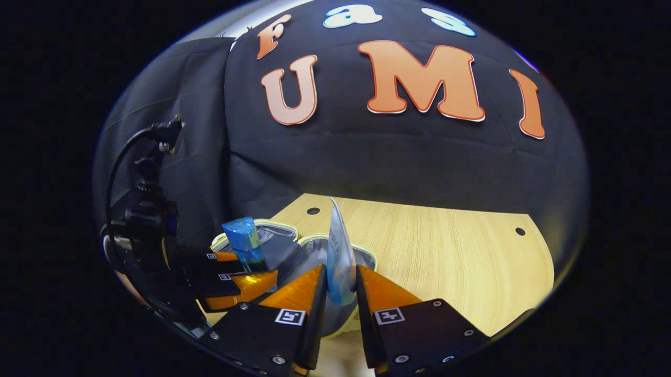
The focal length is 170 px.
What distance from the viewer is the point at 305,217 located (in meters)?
0.679

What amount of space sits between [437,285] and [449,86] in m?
0.621

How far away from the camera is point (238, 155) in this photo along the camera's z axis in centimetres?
82.8

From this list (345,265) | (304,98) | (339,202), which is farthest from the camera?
(339,202)

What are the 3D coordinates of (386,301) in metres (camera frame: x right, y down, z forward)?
(0.029, 0.073, 0.078)

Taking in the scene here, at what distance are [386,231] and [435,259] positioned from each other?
0.205 metres

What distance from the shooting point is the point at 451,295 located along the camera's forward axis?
10.25 inches

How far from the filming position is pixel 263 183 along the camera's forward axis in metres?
0.866

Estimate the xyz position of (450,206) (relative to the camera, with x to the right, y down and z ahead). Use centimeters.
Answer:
(44.2, 5.7, 55.5)

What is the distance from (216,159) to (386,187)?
2.945ft

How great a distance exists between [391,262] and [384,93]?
0.564 m

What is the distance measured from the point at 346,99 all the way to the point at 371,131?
0.151 m

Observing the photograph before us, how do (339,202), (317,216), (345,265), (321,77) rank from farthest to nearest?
(339,202) > (317,216) > (321,77) > (345,265)

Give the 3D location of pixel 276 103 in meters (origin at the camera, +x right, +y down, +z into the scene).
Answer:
(-0.263, -0.433, 0.582)

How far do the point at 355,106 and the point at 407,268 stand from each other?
0.574 m

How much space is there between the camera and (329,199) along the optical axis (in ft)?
2.586

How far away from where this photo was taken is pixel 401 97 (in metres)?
0.400

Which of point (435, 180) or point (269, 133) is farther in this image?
point (269, 133)

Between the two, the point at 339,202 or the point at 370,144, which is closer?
the point at 370,144

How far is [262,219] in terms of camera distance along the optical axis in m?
0.544

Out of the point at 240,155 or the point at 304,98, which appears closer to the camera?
the point at 304,98

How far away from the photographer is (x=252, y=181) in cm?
87.1

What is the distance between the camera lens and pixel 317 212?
0.699 metres
